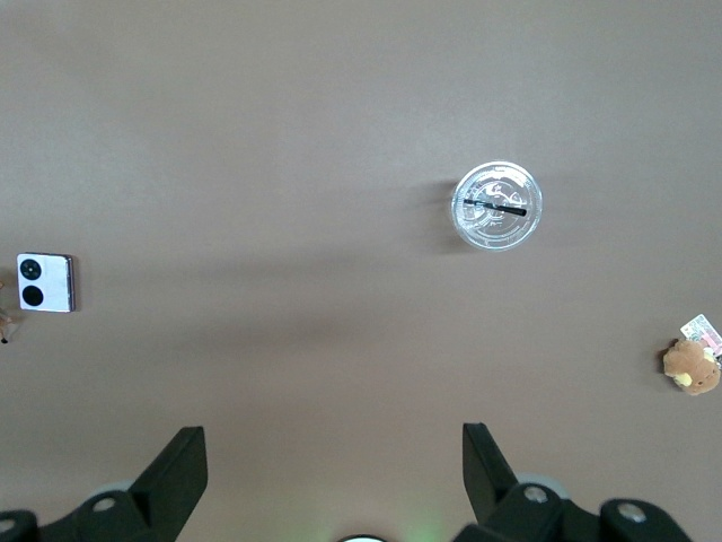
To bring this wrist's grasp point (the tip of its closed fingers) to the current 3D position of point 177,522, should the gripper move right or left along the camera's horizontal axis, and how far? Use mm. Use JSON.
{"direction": "left", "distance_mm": 43}

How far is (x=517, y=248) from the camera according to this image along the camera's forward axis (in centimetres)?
61.6

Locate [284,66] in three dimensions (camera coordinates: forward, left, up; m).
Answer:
(0.587, 0.107, 0.280)

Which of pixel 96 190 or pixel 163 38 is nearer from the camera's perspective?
pixel 163 38

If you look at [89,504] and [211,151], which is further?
[211,151]

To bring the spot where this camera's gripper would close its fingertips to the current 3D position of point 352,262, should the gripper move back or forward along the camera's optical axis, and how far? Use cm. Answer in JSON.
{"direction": "forward", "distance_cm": 46.6}

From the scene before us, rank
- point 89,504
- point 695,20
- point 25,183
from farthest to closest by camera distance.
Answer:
point 25,183 → point 695,20 → point 89,504

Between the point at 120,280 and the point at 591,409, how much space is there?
28.89 inches

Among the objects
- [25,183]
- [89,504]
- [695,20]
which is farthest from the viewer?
[25,183]

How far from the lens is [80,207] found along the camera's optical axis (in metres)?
0.633

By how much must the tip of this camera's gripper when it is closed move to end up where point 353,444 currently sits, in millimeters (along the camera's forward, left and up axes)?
(516, 5, -208)

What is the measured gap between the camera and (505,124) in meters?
0.587

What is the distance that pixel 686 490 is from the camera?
668mm

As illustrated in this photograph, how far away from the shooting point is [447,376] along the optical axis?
0.654 meters

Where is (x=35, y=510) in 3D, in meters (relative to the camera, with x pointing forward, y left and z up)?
(0.726, 0.549, -0.398)

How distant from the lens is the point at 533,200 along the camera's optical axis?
48.5 centimetres

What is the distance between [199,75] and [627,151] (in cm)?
59.3

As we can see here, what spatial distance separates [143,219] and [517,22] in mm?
581

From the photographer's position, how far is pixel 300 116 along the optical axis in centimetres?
59.8

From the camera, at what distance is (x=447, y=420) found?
0.665 meters

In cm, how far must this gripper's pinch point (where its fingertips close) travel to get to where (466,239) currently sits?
38.1

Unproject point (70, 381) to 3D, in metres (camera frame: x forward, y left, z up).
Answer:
(0.682, 0.463, -0.171)

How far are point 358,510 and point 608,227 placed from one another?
57.6cm

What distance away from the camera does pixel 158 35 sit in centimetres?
58.8

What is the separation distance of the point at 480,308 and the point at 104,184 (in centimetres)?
57.2

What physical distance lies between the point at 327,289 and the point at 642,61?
519 millimetres
